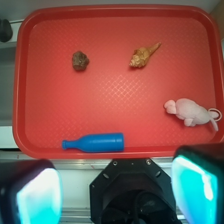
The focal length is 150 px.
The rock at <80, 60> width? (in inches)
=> 1.2 in
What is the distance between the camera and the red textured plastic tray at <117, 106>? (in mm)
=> 295 mm
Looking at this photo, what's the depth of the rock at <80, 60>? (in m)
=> 0.286 m
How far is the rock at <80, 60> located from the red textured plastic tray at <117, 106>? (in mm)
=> 110 mm
